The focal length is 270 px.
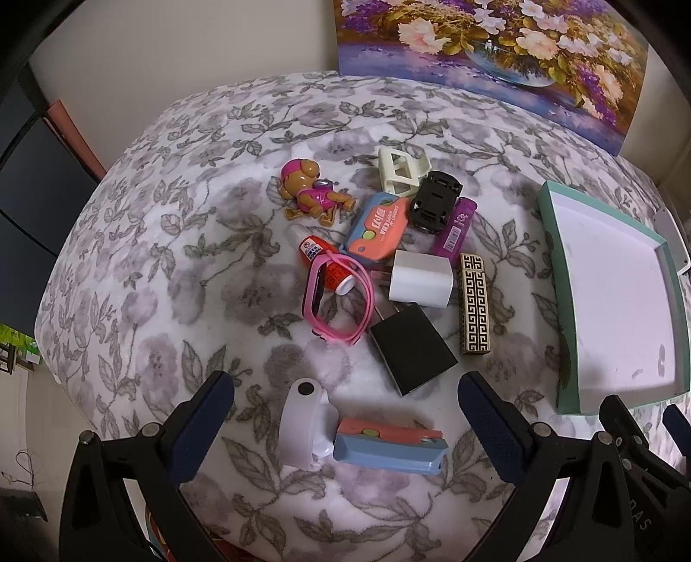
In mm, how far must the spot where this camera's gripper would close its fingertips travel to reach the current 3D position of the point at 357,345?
65

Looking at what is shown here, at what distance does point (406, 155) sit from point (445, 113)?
0.517 ft

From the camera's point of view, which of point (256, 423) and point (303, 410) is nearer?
point (303, 410)

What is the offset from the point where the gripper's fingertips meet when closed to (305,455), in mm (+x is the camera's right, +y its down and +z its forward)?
(-22, 56, 1)

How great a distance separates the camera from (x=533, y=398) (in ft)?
0.530

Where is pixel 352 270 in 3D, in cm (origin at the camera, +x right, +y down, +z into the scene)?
(0.5, -1.8, 18.2)

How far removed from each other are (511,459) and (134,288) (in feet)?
1.159

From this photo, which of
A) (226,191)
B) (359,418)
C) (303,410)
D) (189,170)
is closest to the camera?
(303,410)

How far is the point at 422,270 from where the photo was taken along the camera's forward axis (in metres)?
0.172

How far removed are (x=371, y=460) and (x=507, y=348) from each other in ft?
0.444

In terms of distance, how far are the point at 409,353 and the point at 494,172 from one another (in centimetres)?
23.8

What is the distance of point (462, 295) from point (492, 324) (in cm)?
3.6

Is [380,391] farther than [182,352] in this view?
No

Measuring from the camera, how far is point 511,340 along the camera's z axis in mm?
182

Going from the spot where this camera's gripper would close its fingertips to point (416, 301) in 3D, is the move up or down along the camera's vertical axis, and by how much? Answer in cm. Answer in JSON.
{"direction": "up", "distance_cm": 3.2}

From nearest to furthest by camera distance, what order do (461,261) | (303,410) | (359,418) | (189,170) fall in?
(303,410), (359,418), (461,261), (189,170)

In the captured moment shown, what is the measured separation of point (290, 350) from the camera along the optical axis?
19.8 centimetres

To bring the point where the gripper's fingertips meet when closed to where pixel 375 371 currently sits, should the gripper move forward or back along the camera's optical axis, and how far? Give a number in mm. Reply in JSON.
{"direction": "forward", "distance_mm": 56}

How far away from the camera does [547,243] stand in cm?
20.6

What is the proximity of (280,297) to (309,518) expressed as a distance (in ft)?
0.593

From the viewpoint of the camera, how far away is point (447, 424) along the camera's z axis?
0.166 metres

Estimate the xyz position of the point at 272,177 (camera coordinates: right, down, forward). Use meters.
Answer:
(-0.081, -0.135, 0.271)

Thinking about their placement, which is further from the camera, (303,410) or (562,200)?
(562,200)

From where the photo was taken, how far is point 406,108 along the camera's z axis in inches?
12.00

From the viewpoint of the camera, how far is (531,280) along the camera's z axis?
19.7cm

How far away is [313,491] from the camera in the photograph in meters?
0.156

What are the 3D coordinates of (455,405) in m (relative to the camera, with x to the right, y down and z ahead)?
(0.081, 0.079, 0.170)
